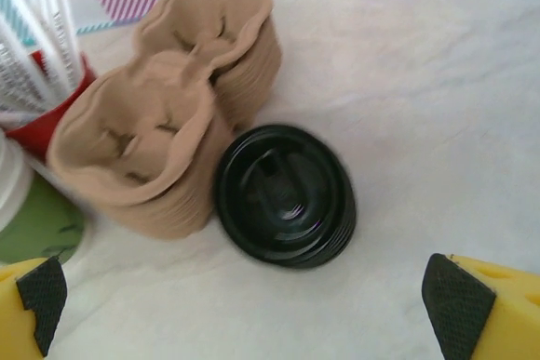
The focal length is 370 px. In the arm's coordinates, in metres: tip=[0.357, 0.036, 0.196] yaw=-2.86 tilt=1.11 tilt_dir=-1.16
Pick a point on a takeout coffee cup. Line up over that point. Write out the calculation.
Takeout coffee cup: at (23, 225)
Where the gripper would land: (314, 353)
Gap right in the image ≈ -0.187 m
Gap up in the image ≈ 0.075 m
Image right, in the arm's axes = (cos(yaw), sin(yaw)) = (cos(-2.86), sin(-2.86)) = (-0.961, -0.278)
Image up, in the arm's axes = (-sin(yaw), cos(yaw)) = (0.278, -0.961)
Move = gap right × image right + gap up × image up = -0.187 × (-0.961, -0.278) + 0.075 × (0.278, -0.961) = (0.201, -0.020) m
New position = tip + move = (0.357, 0.036) + (0.201, -0.020) = (0.558, 0.016) m
Length of the move = √(0.201² + (-0.020)²) = 0.202 m
Lined up to begin with (within 0.02 m)? 0.202 ≥ 0.02, so no
